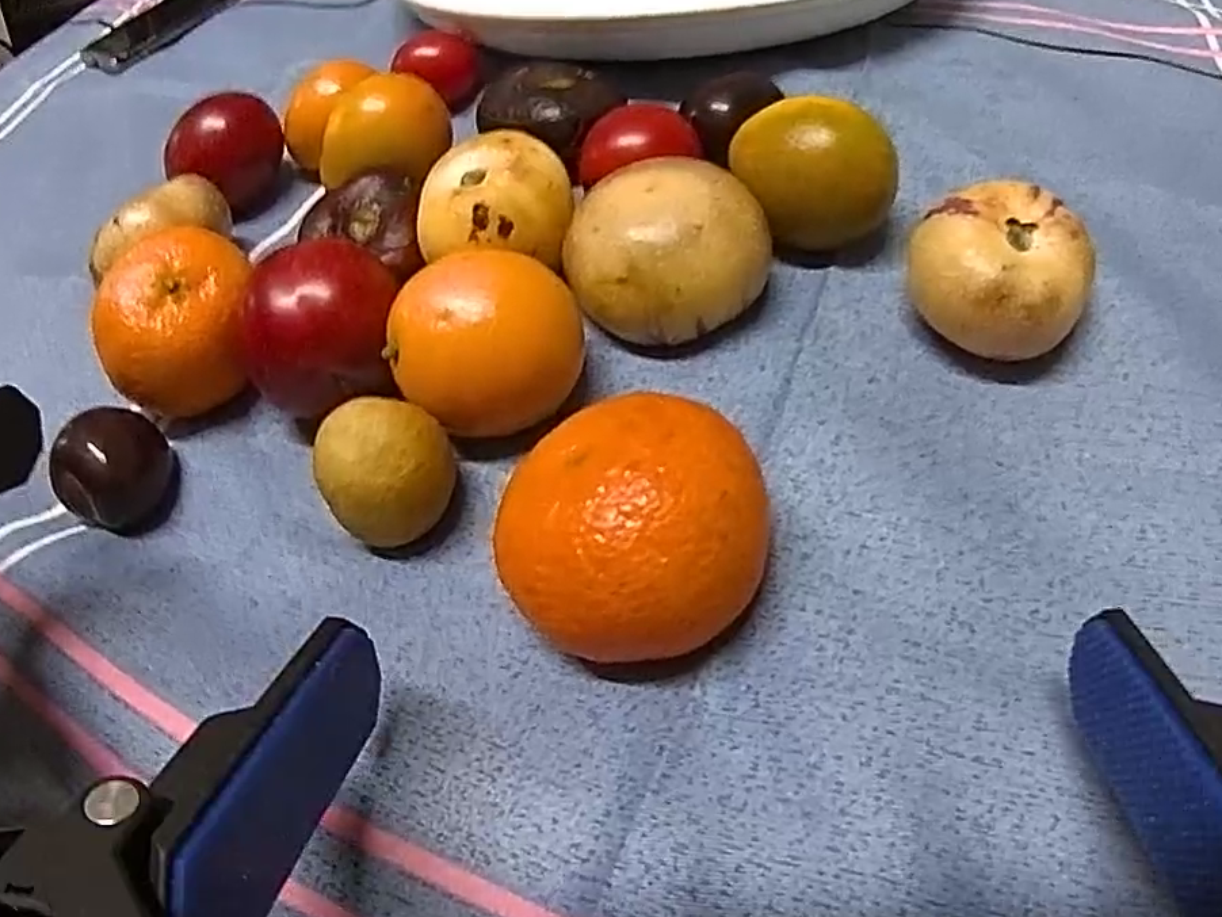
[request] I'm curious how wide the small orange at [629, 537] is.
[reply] Roughly 0.042 metres
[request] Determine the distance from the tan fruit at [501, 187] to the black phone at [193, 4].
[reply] Roughly 0.386 metres
